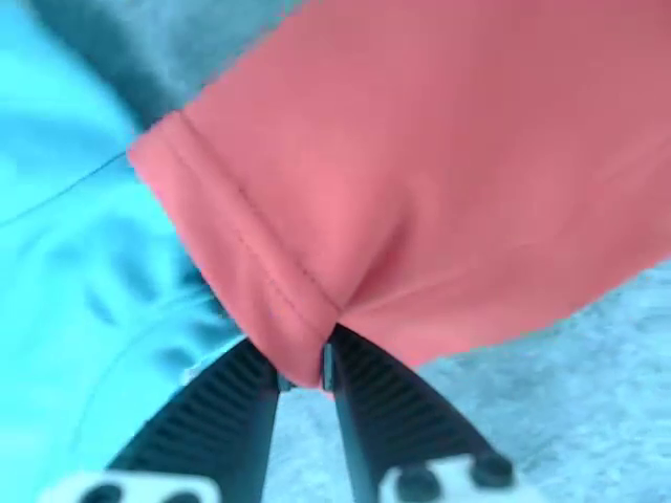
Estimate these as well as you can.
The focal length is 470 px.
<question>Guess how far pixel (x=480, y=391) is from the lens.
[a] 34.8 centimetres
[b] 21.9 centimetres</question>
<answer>[b] 21.9 centimetres</answer>
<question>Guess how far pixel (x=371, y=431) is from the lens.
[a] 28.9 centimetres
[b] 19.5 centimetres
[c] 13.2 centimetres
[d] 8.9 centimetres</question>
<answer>[d] 8.9 centimetres</answer>
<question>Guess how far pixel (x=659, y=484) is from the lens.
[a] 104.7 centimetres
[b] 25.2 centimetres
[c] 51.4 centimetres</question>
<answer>[b] 25.2 centimetres</answer>
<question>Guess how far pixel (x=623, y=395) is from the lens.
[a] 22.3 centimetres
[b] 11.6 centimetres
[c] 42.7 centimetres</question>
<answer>[a] 22.3 centimetres</answer>
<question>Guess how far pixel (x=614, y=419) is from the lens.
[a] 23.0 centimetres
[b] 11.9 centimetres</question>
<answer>[a] 23.0 centimetres</answer>
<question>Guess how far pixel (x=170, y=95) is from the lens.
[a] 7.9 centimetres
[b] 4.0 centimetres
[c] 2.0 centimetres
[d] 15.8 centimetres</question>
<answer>[d] 15.8 centimetres</answer>
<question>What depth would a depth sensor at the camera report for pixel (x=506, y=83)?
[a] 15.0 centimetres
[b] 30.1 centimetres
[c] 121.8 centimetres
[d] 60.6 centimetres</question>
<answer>[a] 15.0 centimetres</answer>
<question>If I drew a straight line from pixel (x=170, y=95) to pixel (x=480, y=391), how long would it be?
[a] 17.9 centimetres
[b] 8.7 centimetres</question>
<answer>[a] 17.9 centimetres</answer>
